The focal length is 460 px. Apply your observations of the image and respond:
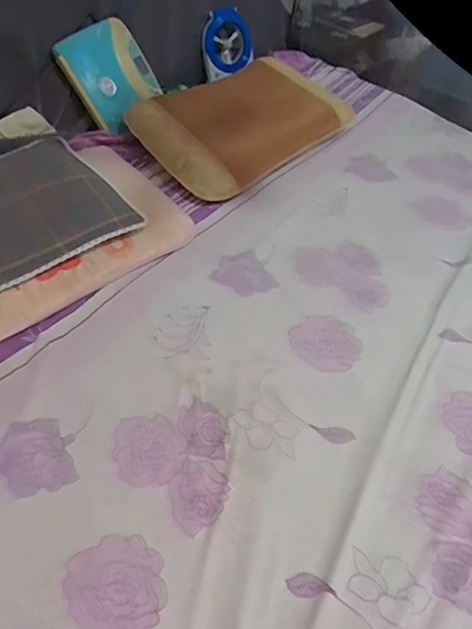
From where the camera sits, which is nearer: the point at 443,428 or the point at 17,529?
the point at 17,529

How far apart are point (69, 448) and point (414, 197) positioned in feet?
3.56

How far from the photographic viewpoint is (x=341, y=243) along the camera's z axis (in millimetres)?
1137

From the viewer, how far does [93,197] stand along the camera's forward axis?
1026 millimetres

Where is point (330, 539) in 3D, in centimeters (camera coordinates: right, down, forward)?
(14.6, 34.6, 70.3)

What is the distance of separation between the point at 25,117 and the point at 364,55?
4.796 feet

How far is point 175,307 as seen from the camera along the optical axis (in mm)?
983

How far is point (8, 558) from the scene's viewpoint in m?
0.66

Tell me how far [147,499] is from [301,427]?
0.977 ft

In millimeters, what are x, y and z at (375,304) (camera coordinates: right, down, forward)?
(308, -22, 1010)

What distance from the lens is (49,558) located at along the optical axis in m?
0.67

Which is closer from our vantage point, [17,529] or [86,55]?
[17,529]

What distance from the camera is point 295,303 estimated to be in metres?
1.01

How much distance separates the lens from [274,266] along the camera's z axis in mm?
1078

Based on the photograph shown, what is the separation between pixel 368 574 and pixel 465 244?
823 millimetres

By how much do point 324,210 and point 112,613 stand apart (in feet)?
3.22

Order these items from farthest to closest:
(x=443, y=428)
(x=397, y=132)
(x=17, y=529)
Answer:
(x=397, y=132)
(x=443, y=428)
(x=17, y=529)

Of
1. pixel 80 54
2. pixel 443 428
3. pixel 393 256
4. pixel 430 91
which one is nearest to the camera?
pixel 443 428

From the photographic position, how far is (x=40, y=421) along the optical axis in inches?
31.72

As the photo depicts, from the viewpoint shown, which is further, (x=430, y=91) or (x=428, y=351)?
(x=430, y=91)

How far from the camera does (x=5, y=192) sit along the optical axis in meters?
0.95

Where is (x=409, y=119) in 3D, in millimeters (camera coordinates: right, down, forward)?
(577, -647, 1514)

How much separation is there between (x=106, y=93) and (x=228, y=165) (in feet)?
1.39
